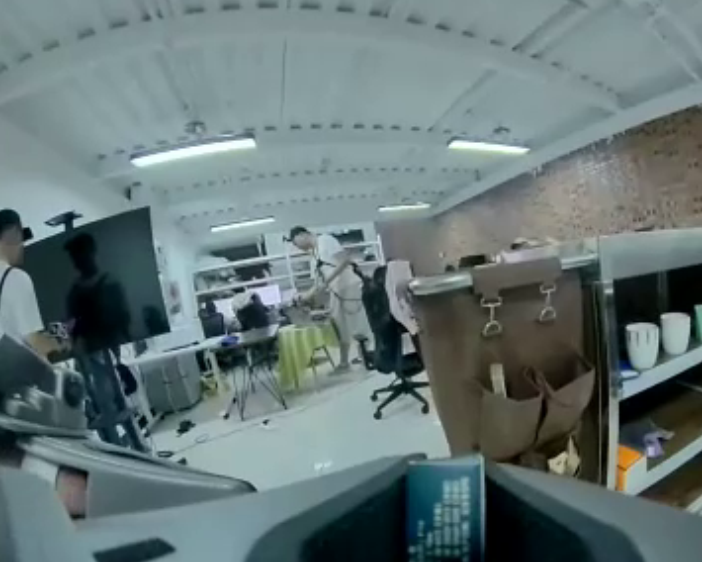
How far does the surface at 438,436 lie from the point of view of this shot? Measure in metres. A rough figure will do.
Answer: I'd estimate 1.72 metres.
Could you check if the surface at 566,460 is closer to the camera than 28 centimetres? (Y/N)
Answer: N
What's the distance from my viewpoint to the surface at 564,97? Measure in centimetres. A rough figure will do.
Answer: The depth is 253 centimetres.
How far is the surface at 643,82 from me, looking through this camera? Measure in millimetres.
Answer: The camera is 1887 millimetres from the surface at 643,82.
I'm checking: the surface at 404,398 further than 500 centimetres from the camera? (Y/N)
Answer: N
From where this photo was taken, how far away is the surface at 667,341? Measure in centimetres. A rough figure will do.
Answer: That's 43 centimetres.
